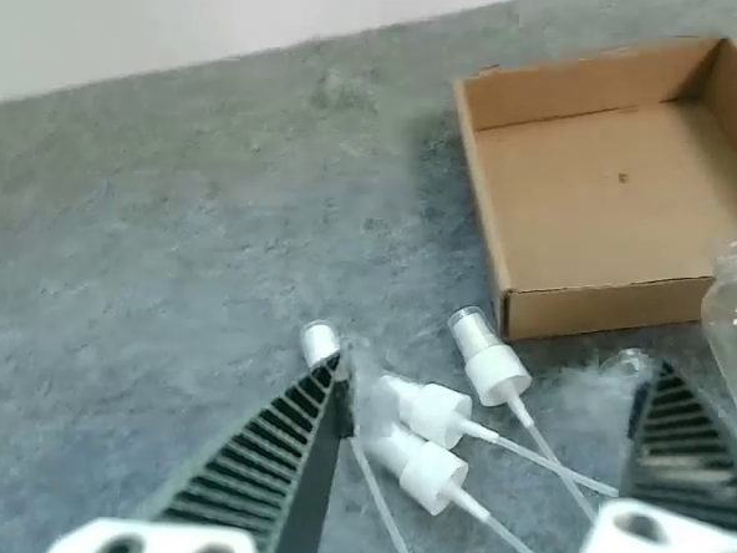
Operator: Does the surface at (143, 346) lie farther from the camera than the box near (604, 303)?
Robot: yes
